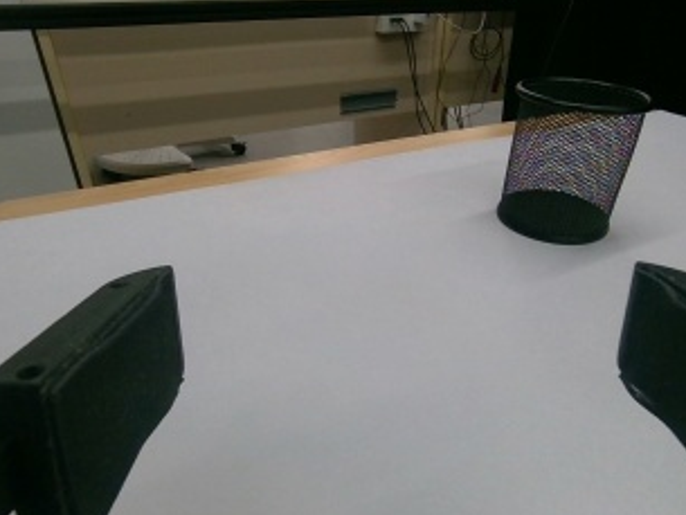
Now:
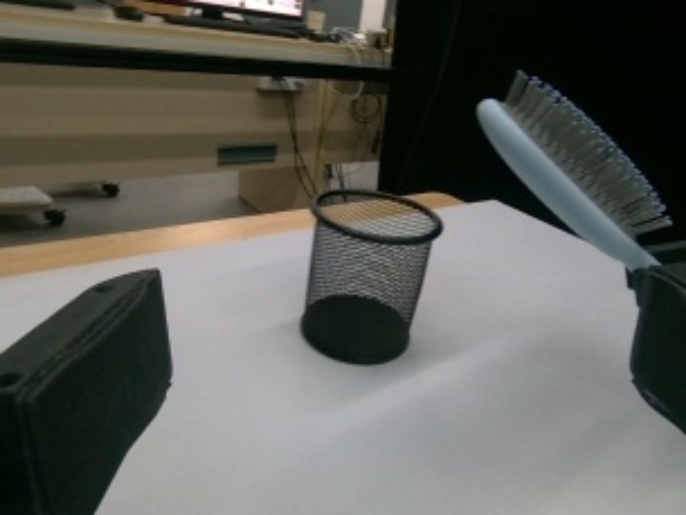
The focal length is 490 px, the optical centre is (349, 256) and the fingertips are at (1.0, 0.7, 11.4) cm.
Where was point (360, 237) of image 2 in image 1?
[571, 109]
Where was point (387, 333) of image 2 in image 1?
[590, 219]
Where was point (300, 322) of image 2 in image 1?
[497, 212]
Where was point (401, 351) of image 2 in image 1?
[603, 235]
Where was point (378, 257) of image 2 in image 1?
[577, 146]
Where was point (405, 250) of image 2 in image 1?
[622, 123]
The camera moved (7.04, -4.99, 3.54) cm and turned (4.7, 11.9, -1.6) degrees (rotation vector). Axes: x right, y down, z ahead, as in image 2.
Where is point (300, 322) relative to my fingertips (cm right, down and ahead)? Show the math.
Same point in image 1: (497, 212)
Lens distortion: small
Corrected for the turn = (497, 212) rotated by (-4.7, -11.9, 1.6) degrees = (391, 256)
Shift in x = 391 - 300 = 91 px
Pixels from centre = 391 - 349 = 42 px
Depth = (focal length * move right - pixels from centre * move ahead) / shift = (490 * 7.04 - 42 * 3.54) / 91 = (3449.6 - 148.68) / 91 = 3300.92 / 91 = 36.3 cm
Right of the camera = (x - centre x) * depth / focal length = (300 - 349) * 36.3 / 490 = -3.6 cm
Down from the camera = (y - centre y) * depth / focal length = (322 - 256) * 36.3 / 490 = 4.9 cm
Offset = (right, down, depth) - fingertips = (-3.6, 4.9, 36.3) - (1.0, 0.7, 11.4) = (-4.6, 4.2, 24.9) cm
Between the fingers? no
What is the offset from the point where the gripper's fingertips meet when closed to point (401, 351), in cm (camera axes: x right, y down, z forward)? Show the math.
Same point in image 1: (603, 235)
Lens distortion: small
Corrected for the turn = (603, 235) rotated by (-4.7, -11.9, 1.6) degrees = (485, 281)
Shift in x = 485 - 401 = 84 px
Pixels from centre = 485 - 349 = 136 px
Depth = (focal length * move right - pixels from centre * move ahead) / shift = (490 * 7.04 - 136 * 3.54) / 84 = (3449.6 - 481.44) / 84 = 2968.16 / 84 = 35.3 cm
Right of the camera = (x - centre x) * depth / focal length = (401 - 349) * 35.3 / 490 = 3.7 cm
Down from the camera = (y - centre y) * depth / focal length = (351 - 256) * 35.3 / 490 = 6.8 cm
Offset = (right, down, depth) - fingertips = (3.7, 6.8, 35.3) - (1.0, 0.7, 11.4) = (2.7, 6.1, 23.9) cm
Between the fingers? no
